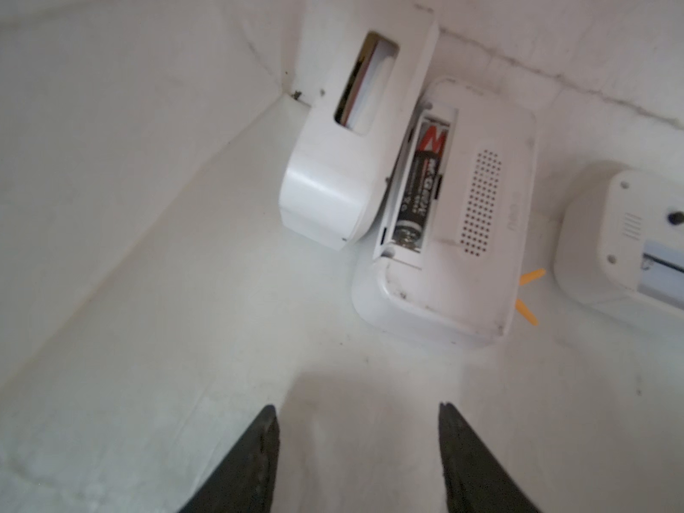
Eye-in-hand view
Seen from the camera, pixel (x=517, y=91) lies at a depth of 0.131m.
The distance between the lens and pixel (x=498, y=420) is 0.117m.
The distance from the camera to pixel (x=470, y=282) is 0.095m.
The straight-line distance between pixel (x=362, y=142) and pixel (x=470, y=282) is 0.057m.
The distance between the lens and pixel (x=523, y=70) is 0.126m.
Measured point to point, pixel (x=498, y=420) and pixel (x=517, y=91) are 0.138m apart.
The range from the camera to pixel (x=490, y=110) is 0.111m.
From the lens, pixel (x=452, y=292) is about 0.094m away.
